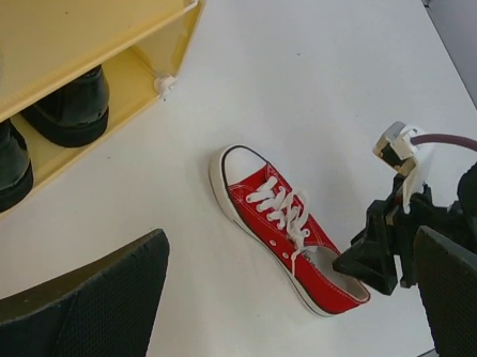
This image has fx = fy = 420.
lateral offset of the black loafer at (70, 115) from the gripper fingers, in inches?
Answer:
Close to 8.8 in to the left.
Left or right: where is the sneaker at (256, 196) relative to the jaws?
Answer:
Left, judging by the image.
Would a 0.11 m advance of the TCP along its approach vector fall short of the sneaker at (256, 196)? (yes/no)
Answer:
Yes.
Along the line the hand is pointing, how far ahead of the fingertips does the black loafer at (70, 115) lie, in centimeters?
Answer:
The black loafer at (70, 115): 24.3 cm.
